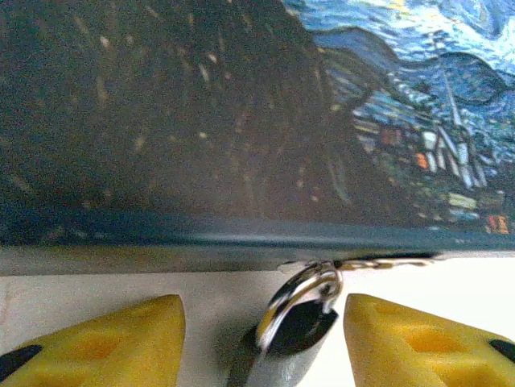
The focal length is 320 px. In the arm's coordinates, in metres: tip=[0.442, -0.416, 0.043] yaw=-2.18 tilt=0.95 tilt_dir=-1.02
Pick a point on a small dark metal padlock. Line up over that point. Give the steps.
Small dark metal padlock: at (286, 347)
Going straight down, the gripper lands at: (263, 309)
Offset right in the image ≈ 0.002 m
Offset up in the image ≈ -0.010 m
Image right, in the arm's axes = (cos(yaw), sin(yaw)) = (cos(-2.18), sin(-2.18)) = (-0.572, -0.820)
Image up, in the arm's axes = (-sin(yaw), cos(yaw)) = (0.820, -0.572)
Move = offset right × image right + offset up × image up = 0.002 × (-0.572, -0.820) + (-0.010) × (0.820, -0.572) = (-0.009, 0.004) m
Goal = tip + move = (0.442, -0.416) + (-0.009, 0.004) = (0.433, -0.412) m
Length of the move = √((-0.009)² + 0.004²) = 0.010 m
Lined up before moving (within 0.02 m)? 0.010 < 0.02, so yes
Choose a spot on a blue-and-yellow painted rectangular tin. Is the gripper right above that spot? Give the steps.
Blue-and-yellow painted rectangular tin: at (202, 121)
Going straight down, the gripper lands at: (263, 309)
Offset right in the image ≈ -0.039 m
Offset up in the image ≈ 0.019 m
Image right, in the arm's axes = (cos(yaw), sin(yaw)) = (cos(-2.18), sin(-2.18)) = (-0.572, -0.820)
Image up, in the arm's axes = (-sin(yaw), cos(yaw)) = (0.820, -0.572)
Move = offset right × image right + offset up × image up = -0.039 × (-0.572, -0.820) + 0.019 × (0.820, -0.572) = (0.038, 0.021) m
Goal = tip + move = (0.442, -0.416) + (0.038, 0.021) = (0.480, -0.395) m
Length of the move = √(0.038² + 0.021²) = 0.043 m
Lined up (within 0.02 m)? 0.043 ≥ 0.02, so no
